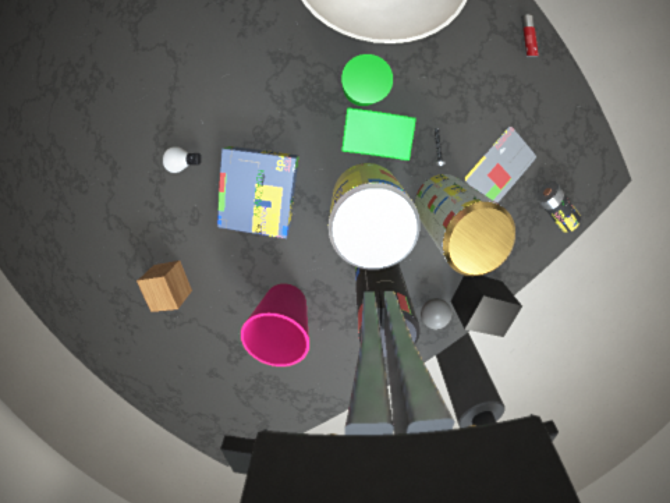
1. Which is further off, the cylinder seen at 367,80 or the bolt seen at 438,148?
The farther one is the bolt.
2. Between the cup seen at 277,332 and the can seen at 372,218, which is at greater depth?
The cup is deeper.
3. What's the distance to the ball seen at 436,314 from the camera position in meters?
I'd estimate 0.372 metres.
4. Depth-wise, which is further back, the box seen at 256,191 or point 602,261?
Point 602,261, it's more distant.
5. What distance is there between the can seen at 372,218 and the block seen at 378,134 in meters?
It's about 0.105 metres.
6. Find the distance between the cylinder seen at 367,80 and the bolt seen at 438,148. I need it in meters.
0.126 metres
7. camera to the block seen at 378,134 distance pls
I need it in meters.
The depth is 0.302 metres.
